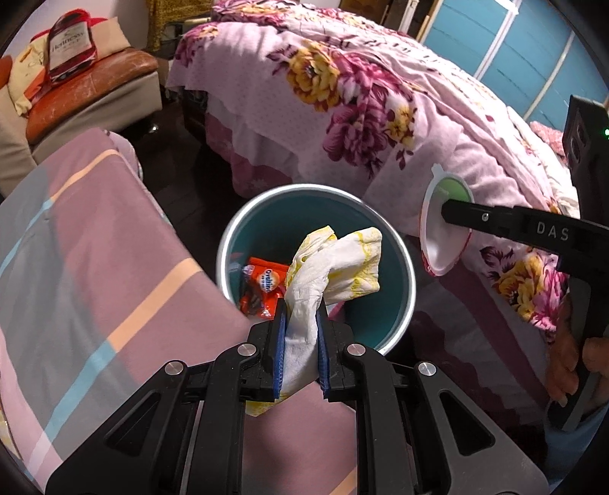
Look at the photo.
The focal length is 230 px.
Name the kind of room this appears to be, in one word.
Bedroom

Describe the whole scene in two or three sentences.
A black two-jawed gripper holds a crumpled white and yellow item over a round teal container with an orange-red wrapper inside. Around it are a striped cover and a pink floral cover, with a brown and beige seat at the upper left. At the right, a hand is on another black device, which holds a white and pink object with a green inside.

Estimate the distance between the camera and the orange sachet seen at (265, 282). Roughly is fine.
318 mm, roughly.

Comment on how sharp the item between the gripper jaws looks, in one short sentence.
The item looks reasonably sharp, with its folds and yellow markings visible.

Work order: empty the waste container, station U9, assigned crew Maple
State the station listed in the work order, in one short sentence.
The listed station is U9.

